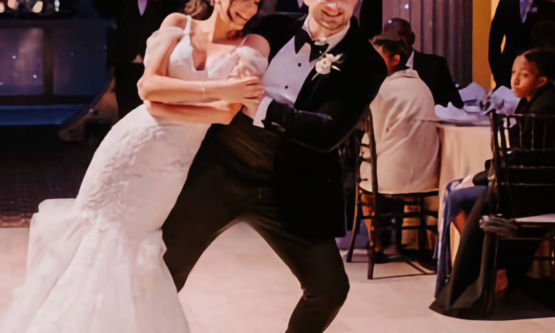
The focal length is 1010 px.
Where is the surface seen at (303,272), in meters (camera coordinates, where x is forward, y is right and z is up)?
(2.85, 0.07, -0.29)

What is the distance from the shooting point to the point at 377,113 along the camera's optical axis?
474 centimetres

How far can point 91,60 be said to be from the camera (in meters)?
11.1

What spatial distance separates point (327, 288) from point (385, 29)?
9.41 ft

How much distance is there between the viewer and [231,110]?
102 inches

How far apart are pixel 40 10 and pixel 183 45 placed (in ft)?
27.7

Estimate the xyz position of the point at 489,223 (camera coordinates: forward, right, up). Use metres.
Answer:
(4.07, 0.83, -0.22)

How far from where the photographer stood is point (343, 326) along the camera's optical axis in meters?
3.91

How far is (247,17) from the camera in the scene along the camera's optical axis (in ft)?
8.76

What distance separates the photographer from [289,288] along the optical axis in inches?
177

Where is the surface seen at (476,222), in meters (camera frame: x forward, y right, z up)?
(4.16, 0.80, -0.22)

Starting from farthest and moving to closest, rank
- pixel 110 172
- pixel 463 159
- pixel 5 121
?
pixel 5 121 → pixel 463 159 → pixel 110 172

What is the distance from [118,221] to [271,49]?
2.16 metres

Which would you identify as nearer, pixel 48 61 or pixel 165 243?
pixel 165 243

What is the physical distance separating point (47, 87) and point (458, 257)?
7888 millimetres

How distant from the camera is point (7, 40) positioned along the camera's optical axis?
11.0 metres

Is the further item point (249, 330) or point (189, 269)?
point (249, 330)

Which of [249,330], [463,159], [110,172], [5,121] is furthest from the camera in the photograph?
[5,121]

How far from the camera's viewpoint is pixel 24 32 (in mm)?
10986

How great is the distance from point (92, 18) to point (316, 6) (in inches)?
333

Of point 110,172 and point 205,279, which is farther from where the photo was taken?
point 205,279

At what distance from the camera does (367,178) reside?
495cm

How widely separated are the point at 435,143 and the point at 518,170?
833 mm
